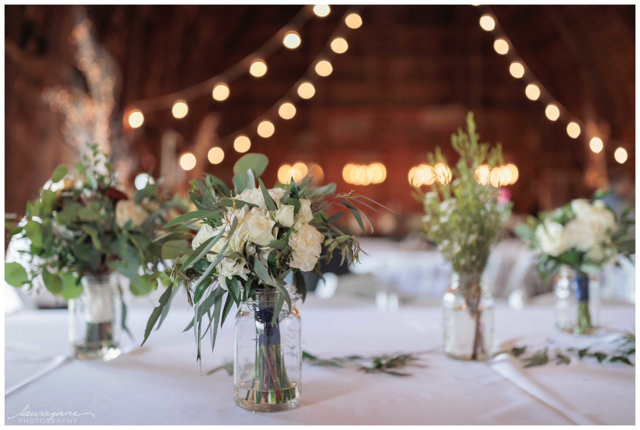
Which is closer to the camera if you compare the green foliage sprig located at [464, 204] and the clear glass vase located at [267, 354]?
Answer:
the clear glass vase
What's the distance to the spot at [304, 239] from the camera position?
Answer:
1.1 meters
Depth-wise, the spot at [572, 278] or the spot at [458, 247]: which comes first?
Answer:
the spot at [458, 247]
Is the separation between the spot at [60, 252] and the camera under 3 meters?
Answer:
yes
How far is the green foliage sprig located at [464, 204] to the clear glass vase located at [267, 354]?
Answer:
0.5 meters
